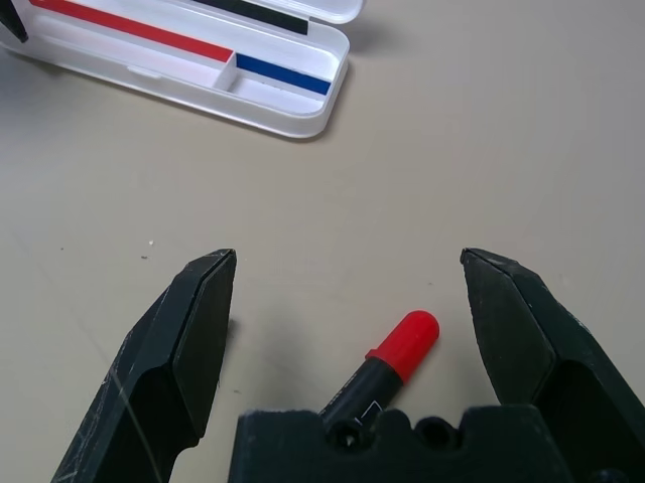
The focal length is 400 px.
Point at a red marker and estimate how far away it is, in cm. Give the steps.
Location: (404, 346)
Edge pixels: (364, 359), (399, 387)
Span in the image = √((399 − 364)² + (387 − 359)²) = 45 px
True span ≈ 1.6 cm
Depth = focal length × true span ÷ span in the image = 400 × 1.6 ÷ 45 = 14.2 cm
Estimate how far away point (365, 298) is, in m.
0.18
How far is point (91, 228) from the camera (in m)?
0.18
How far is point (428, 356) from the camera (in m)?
0.17
